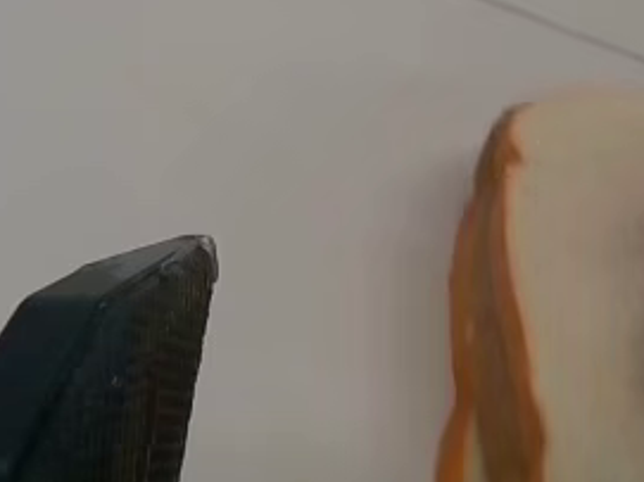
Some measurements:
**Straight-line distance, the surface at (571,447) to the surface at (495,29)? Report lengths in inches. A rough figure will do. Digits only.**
6

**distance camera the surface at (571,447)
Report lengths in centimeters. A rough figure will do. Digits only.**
16

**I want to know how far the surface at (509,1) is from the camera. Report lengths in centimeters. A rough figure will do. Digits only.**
29

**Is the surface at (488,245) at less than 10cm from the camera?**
Nope.

